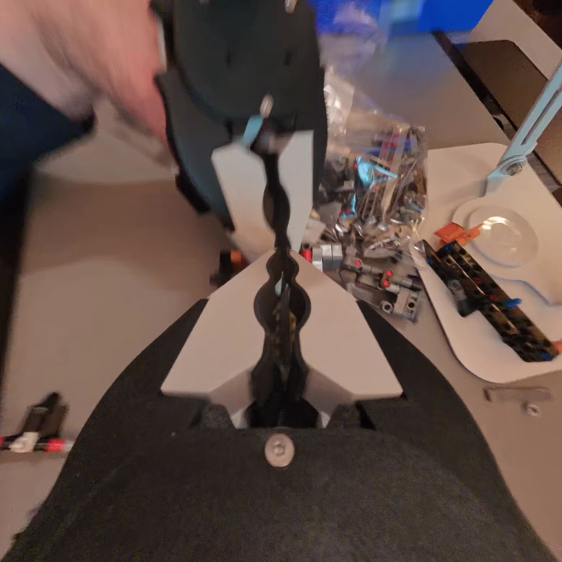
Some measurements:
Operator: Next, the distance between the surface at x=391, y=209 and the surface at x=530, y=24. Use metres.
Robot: 0.463 metres.
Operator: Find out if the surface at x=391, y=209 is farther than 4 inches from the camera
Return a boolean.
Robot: True
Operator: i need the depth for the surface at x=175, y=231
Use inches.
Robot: 8.9 inches.
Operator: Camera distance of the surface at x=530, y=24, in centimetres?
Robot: 37.0 centimetres.
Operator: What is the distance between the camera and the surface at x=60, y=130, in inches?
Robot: 6.5 inches.
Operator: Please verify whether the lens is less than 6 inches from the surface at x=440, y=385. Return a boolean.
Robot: True
